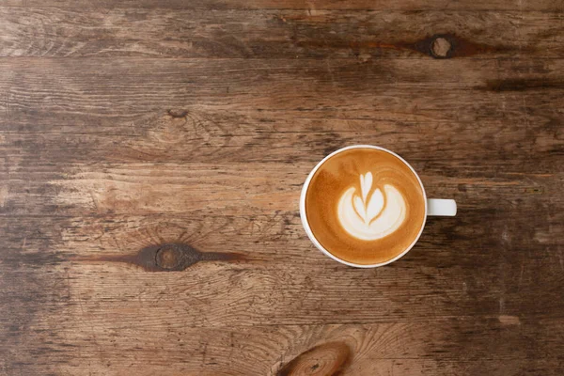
Could you estimate how far the white ceramic cup at (430, 209) is from the camera in centimeters? No need to be exact. Write numbers in words.
sixty-one centimetres
Depth estimate for pixel (202, 177), please. Answer in centimeters. No need to be exact. Write numbers in words.
sixty-four centimetres
How much distance separates the camera from the coffee cup at (366, 207) in centimeters? No need to be exact. Write numbers in words.
fifty-nine centimetres
From where this photo was taken, how far away is pixel (4, 220) in centimeters? No need to be exact. Write numbers in words.
sixty-three centimetres
How far off is pixel (217, 178) from whoever took this picture in centimeters? No need to be exact. Write numbers in words.
sixty-four centimetres
What's the camera's distance to pixel (178, 117) in centimeters? No need to be exact. Write numbers in words.
sixty-five centimetres
How far would I have to move to get from the white ceramic cup at (430, 209) to the coffee cup at (366, 207) in a straight line in centimeters? No need to be exact. Write numbers in words.
six centimetres
